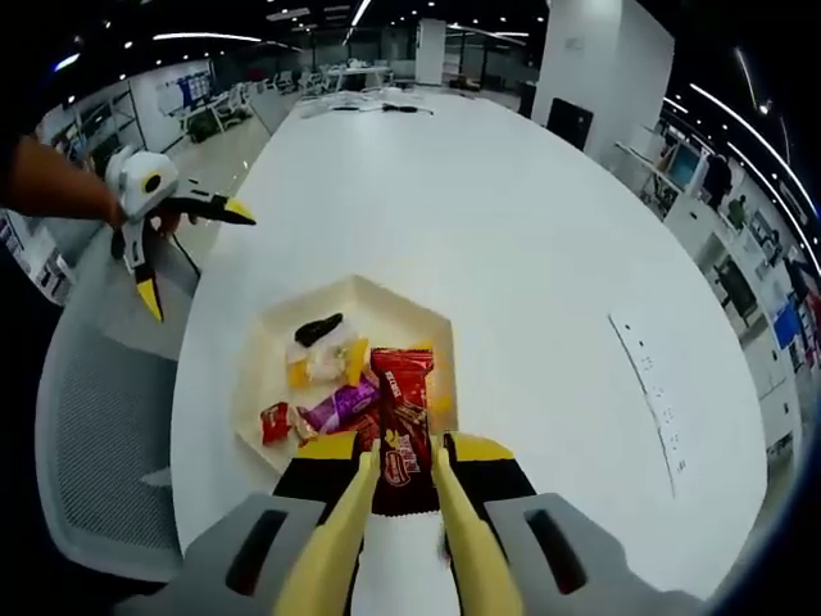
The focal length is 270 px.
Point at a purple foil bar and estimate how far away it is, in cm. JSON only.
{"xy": [336, 407], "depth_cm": 21.3}
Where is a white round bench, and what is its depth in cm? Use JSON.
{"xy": [515, 257], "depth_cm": 36.6}
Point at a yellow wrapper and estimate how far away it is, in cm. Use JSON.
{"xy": [327, 363], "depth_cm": 23.3}
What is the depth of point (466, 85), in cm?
399.7
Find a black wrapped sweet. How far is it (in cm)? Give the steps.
Pixel: (318, 330)
Opposite edges: (298, 342), (338, 313)
Span in pixels = √((338 − 298)² + (342 − 313)²) = 49 px
Physical span ≈ 4.9 cm
Distance = focal length × physical span ÷ span in pixels = 270 × 4.9 ÷ 49 = 27.0 cm
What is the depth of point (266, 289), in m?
0.314
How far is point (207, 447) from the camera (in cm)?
19.6
